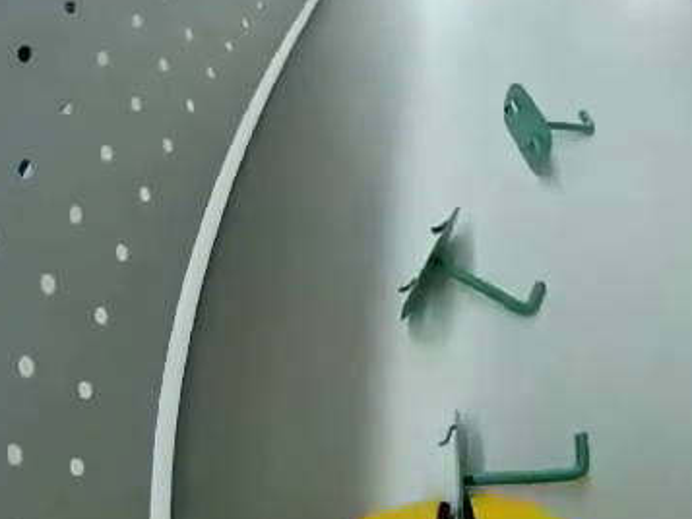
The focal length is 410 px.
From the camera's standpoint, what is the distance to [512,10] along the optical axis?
0.237 meters

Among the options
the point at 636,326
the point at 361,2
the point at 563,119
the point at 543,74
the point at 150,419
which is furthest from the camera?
the point at 361,2

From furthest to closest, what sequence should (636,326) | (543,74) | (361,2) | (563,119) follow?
(361,2), (543,74), (563,119), (636,326)

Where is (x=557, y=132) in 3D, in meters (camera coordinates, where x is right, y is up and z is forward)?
(0.096, 0.064, 0.170)

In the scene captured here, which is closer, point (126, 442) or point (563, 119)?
point (126, 442)

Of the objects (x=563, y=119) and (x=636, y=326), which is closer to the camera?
(x=636, y=326)

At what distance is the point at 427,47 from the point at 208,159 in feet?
0.480

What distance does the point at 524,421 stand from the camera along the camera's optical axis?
0.116 metres

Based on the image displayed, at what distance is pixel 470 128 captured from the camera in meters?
0.184

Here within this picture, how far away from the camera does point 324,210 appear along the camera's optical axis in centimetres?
18.2

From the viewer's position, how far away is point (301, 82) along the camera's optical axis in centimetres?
24.3

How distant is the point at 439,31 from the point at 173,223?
7.83 inches

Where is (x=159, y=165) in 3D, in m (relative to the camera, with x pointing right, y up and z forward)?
(-0.080, 0.040, 0.159)

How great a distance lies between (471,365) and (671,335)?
7.7 cm

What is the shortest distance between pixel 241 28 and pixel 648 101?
0.232 meters

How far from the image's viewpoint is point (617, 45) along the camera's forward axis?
0.197 metres

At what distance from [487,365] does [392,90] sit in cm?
15.8

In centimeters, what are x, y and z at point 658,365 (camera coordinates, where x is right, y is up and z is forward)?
(10.7, -3.5, 10.9)

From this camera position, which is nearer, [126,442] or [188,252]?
[126,442]

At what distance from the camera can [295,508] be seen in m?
0.124

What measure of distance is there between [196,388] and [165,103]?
120mm

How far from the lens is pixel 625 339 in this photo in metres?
0.117

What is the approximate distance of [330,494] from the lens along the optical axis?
0.123m
